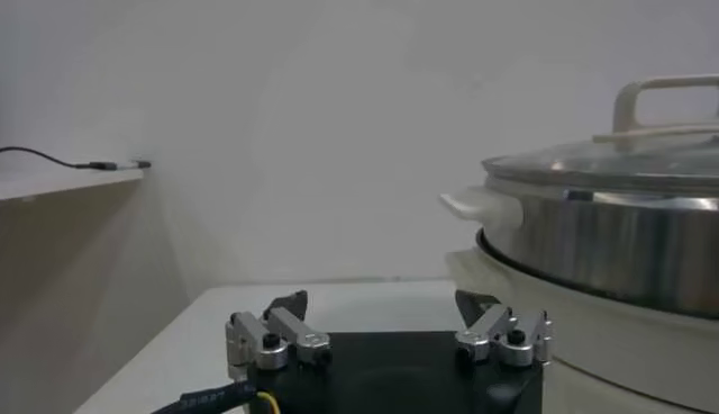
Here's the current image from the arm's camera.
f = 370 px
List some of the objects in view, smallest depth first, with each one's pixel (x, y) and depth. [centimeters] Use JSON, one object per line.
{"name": "white electric cooking pot", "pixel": [615, 235], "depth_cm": 20.7}
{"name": "white shelf", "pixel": [12, 186], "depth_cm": 40.3}
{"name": "black cable", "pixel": [101, 165], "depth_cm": 55.5}

